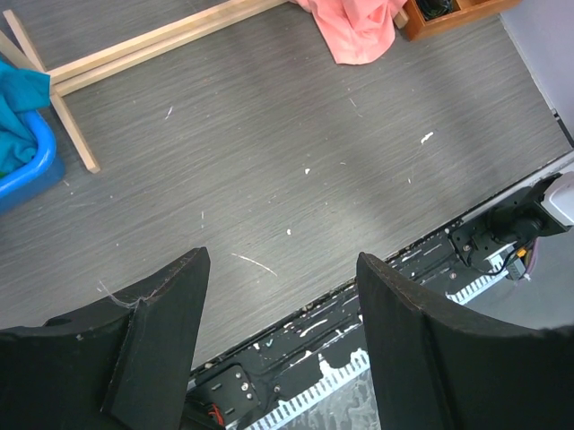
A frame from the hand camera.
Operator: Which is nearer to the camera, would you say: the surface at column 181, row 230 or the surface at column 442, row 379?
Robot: Of the surface at column 181, row 230 and the surface at column 442, row 379, nearest the camera position is the surface at column 442, row 379.
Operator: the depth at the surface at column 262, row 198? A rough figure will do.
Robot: The z-distance from the camera to the surface at column 262, row 198 is 57 cm.
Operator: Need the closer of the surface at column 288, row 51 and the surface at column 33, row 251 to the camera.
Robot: The surface at column 288, row 51 and the surface at column 33, row 251 differ in depth, and the closer of them is the surface at column 33, row 251.
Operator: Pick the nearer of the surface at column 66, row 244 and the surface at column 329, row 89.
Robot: The surface at column 66, row 244 and the surface at column 329, row 89 differ in depth, and the closer of them is the surface at column 66, row 244.
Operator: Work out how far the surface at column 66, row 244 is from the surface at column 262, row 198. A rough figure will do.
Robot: The vector from the surface at column 66, row 244 to the surface at column 262, row 198 has a length of 30 cm.
